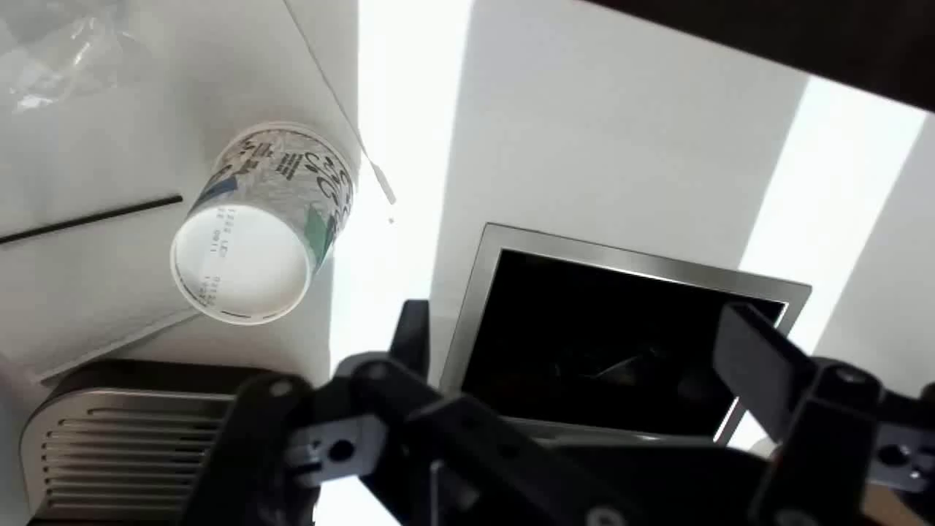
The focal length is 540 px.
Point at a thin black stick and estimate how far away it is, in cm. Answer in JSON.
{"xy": [173, 199], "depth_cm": 34.9}
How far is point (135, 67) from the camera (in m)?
0.32
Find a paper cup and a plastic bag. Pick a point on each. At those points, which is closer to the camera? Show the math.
Paper cup: at (271, 210), depth ≈ 23.9 cm
Plastic bag: at (76, 55), depth ≈ 30.9 cm
Compare the depths: 23.9 < 30.9
Closer: paper cup
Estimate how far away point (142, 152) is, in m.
0.34
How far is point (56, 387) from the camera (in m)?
0.37
